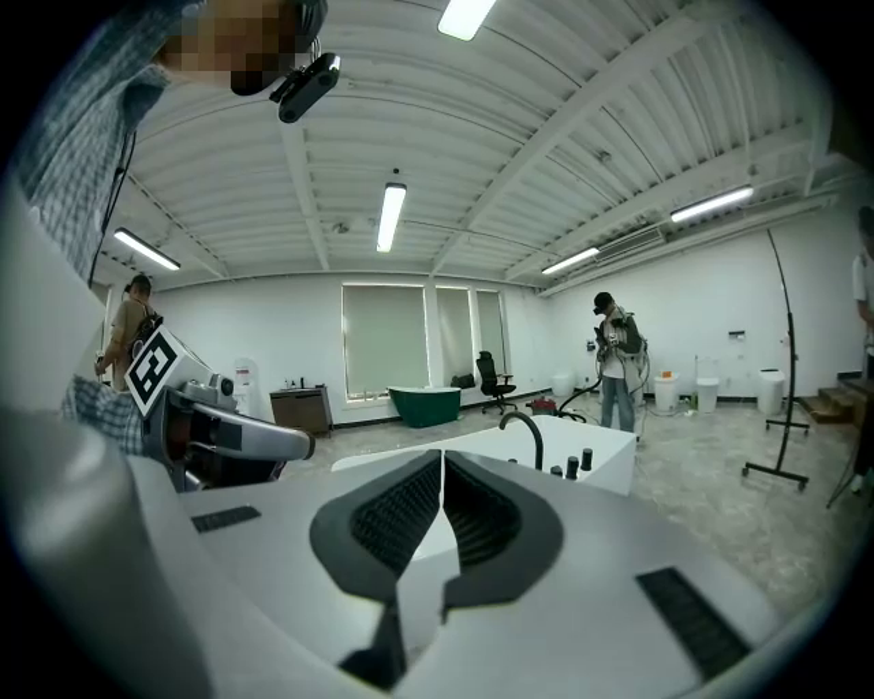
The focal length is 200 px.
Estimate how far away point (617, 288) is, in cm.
330.8
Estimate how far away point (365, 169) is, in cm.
156.9
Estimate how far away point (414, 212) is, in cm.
235.8
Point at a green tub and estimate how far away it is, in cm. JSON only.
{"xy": [425, 403], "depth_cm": 319.1}
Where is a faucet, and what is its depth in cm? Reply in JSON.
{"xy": [538, 448], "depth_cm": 60.0}
